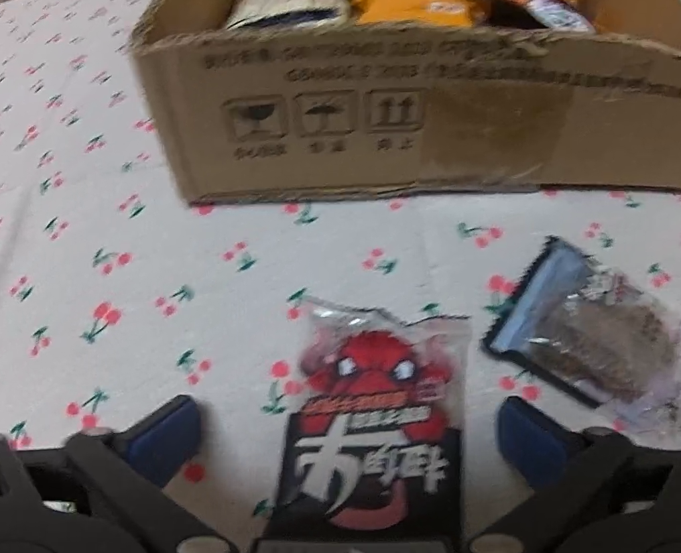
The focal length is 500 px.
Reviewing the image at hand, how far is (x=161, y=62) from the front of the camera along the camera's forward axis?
142 millimetres

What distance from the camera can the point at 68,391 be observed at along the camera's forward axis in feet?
0.519

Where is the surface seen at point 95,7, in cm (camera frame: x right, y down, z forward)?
(-20.2, -22.1, 33.1)

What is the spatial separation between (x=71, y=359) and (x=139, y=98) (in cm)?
15.8

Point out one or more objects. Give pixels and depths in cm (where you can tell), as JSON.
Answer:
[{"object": "clear packet", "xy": [601, 348]}, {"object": "desk", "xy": [19, 208], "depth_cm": 20.8}, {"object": "box", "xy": [423, 121], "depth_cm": 17.1}, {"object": "red packet", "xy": [378, 411], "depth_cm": 14.1}]

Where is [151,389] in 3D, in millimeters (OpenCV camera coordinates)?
(-65, 38, 159)

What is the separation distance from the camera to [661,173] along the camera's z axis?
196 millimetres

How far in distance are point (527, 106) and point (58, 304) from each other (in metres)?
0.196

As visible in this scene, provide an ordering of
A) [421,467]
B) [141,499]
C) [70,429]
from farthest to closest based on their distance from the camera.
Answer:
1. [70,429]
2. [421,467]
3. [141,499]

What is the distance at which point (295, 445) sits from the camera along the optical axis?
0.456 ft

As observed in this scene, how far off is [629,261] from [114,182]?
0.765 feet

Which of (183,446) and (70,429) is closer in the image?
(183,446)

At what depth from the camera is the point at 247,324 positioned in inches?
6.83

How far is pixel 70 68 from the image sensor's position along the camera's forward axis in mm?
279

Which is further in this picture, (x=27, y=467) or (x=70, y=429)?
(x=70, y=429)

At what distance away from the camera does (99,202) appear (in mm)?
208

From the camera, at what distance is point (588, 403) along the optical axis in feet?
0.497

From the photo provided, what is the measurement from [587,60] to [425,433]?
0.135m
